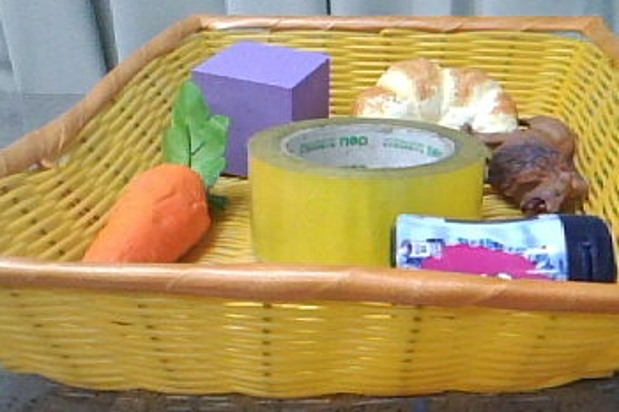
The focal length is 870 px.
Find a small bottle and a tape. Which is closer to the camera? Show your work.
Small bottle: at (508, 248), depth ≈ 30.5 cm
Tape: at (366, 190), depth ≈ 35.6 cm
Depths: 30.5 < 35.6
Closer: small bottle
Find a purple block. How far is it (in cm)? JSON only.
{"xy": [260, 80], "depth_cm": 47.0}
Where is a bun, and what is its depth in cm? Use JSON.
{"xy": [435, 94], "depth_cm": 50.0}
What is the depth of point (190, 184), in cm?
41.0
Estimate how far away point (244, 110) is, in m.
0.48
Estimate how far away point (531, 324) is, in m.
0.26
